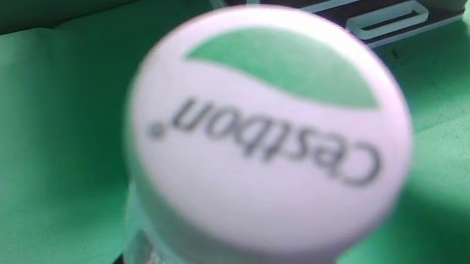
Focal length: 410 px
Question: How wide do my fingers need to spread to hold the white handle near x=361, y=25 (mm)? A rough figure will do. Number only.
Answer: 36

